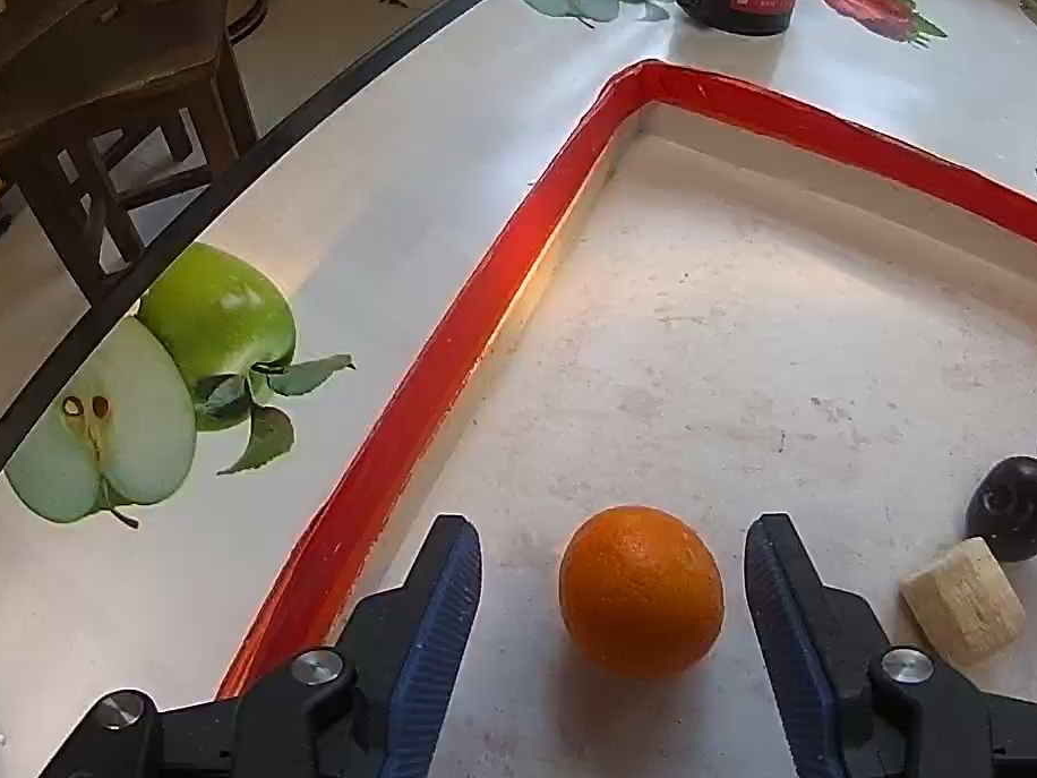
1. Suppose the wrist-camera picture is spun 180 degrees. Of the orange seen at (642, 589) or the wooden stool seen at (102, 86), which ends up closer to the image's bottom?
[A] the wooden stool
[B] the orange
[A] the wooden stool
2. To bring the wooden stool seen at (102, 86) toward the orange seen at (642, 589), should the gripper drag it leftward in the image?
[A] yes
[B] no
[B] no
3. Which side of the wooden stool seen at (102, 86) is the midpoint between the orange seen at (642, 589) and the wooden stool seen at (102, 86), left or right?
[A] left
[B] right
[B] right
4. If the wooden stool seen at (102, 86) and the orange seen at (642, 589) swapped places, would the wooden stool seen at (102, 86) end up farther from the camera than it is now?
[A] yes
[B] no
[B] no
